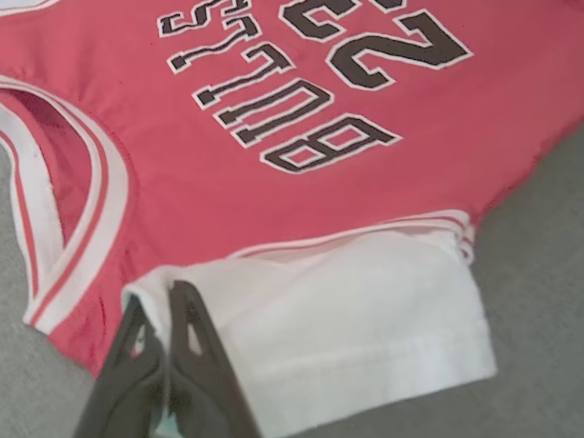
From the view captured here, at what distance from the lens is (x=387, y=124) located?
0.270 meters

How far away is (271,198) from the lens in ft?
0.758

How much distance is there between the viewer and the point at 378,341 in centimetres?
14.1

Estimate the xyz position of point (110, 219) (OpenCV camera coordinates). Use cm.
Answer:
(-8.2, -0.1, 20.2)

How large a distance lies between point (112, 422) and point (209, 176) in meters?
0.176

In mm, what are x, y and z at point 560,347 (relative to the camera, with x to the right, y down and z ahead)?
(116, 58, 236)

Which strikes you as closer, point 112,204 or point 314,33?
point 112,204

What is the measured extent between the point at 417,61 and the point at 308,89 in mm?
69

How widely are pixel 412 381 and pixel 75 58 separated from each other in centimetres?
24.1

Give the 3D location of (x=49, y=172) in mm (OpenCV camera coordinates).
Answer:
(-118, -24, 211)

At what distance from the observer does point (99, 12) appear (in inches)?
11.26

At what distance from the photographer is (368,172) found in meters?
0.249

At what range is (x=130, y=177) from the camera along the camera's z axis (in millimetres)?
219

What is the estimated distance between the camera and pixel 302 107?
0.265 m

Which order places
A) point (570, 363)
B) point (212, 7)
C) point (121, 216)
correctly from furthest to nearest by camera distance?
1. point (212, 7)
2. point (570, 363)
3. point (121, 216)

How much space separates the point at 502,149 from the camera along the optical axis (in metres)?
0.251

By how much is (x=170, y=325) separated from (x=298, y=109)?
0.197m

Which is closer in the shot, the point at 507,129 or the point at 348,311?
the point at 348,311

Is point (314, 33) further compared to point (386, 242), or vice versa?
point (314, 33)

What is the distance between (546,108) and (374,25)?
10.3 centimetres

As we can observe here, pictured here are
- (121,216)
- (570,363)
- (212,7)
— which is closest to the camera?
(121,216)

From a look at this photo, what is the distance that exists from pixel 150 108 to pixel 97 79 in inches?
1.51

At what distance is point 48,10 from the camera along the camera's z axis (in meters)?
0.281
